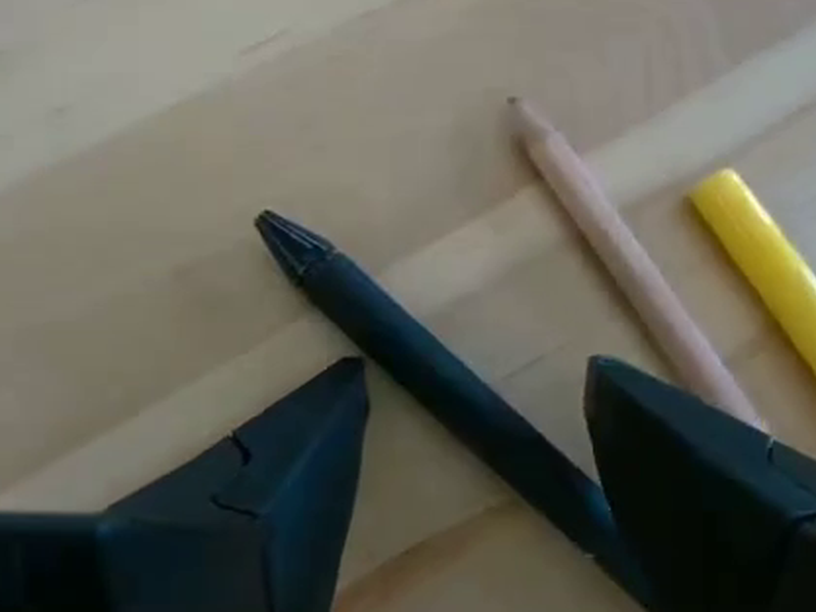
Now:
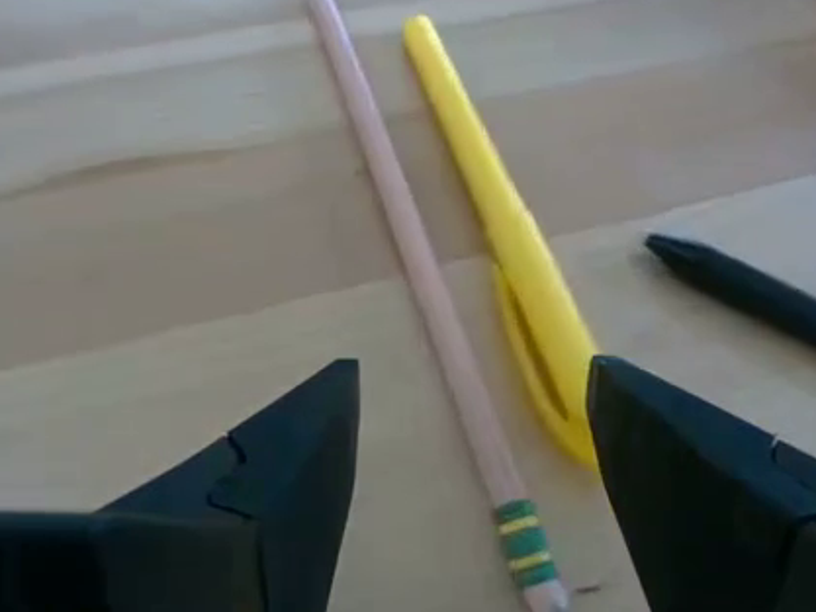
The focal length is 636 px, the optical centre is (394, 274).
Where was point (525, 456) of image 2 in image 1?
out of view
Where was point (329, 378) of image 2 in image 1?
on the gripper
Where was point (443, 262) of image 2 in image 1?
out of view
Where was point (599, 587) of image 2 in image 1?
out of view
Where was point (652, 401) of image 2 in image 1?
on the gripper
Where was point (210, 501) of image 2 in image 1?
on the gripper
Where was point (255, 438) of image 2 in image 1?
on the gripper
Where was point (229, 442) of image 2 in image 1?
on the gripper
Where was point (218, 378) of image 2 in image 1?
out of view
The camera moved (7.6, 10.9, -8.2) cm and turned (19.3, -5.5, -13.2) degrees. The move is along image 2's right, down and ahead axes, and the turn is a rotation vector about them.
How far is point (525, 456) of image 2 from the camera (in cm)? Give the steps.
In image 1: out of view, so can't triangulate
Depth ~ 13.4 cm
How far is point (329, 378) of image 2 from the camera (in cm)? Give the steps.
In image 1: it moves with the camera, so can't triangulate
Depth ~ 9.5 cm
